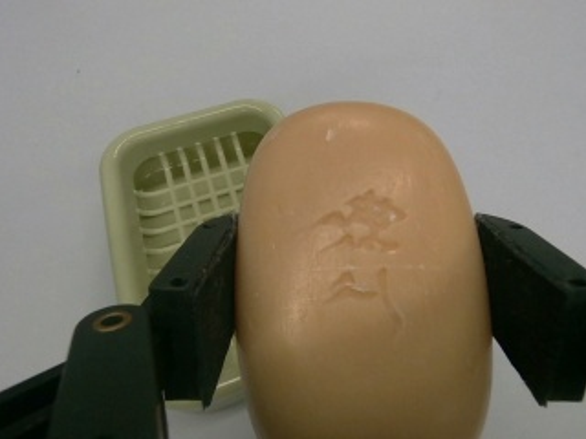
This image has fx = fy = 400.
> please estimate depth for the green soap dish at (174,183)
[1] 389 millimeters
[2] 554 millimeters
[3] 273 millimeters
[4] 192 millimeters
[4]
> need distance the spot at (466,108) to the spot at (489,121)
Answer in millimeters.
15 millimeters
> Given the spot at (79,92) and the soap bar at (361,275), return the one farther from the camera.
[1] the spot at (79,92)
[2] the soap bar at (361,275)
[1]
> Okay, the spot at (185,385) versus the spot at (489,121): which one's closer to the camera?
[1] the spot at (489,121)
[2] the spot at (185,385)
[2]
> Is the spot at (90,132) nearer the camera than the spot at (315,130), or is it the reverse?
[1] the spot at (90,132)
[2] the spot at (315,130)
[2]
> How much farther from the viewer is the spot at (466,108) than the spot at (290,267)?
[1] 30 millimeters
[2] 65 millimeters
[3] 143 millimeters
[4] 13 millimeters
[3]
